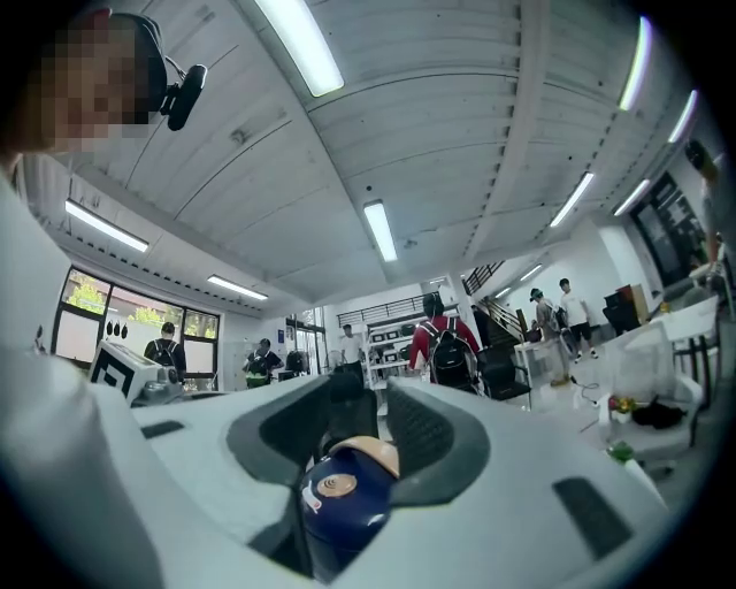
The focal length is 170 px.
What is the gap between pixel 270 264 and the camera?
107.65 inches

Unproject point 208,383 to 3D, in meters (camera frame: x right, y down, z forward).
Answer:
(-3.537, 2.097, 3.082)

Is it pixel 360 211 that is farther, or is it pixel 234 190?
pixel 360 211

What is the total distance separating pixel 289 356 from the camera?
4841 mm

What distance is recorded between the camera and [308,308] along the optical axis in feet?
14.24

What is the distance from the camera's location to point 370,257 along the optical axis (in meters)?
3.05

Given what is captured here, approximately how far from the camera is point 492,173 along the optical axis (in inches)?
61.14

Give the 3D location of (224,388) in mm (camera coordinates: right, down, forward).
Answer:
(-3061, 2139, 3123)

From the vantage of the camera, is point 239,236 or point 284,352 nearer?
point 239,236

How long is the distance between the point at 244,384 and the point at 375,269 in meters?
4.12

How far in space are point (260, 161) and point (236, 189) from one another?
0.42m

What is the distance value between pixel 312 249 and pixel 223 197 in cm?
139.9

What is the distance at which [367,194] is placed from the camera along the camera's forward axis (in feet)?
5.96

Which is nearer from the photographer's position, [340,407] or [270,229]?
[340,407]

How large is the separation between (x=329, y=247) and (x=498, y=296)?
5742mm

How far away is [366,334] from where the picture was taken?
3.44 metres

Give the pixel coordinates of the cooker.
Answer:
(339, 497)

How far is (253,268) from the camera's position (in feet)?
8.93
